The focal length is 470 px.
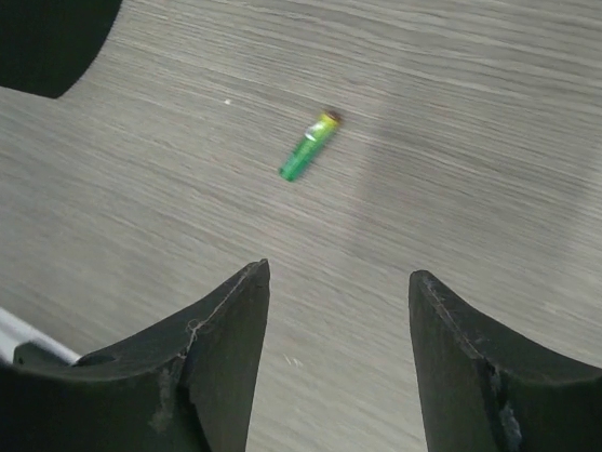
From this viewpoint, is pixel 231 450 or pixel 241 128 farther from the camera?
pixel 241 128

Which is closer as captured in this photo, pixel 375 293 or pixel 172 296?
pixel 375 293

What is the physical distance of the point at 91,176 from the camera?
0.333m

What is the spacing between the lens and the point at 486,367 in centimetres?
7.1

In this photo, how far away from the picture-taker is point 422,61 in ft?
0.725

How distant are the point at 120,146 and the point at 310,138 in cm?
14.2

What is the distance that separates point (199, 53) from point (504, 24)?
168 mm

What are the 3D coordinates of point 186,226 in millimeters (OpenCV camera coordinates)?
(-71, 0, 303)

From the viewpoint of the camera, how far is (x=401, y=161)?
234 mm

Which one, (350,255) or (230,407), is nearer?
(230,407)

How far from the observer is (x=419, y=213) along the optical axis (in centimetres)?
23.4

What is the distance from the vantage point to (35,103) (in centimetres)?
34.6

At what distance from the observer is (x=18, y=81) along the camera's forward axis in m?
0.301

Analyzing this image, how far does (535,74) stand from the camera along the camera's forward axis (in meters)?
0.199

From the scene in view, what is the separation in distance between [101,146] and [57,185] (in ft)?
0.175

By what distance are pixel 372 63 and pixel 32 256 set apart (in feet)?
0.978

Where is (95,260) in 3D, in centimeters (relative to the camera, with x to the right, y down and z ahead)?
(-14.4, 2.4, 34.6)

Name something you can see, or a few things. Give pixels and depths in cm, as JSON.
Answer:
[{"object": "battery", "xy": [309, 146], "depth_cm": 24.5}]
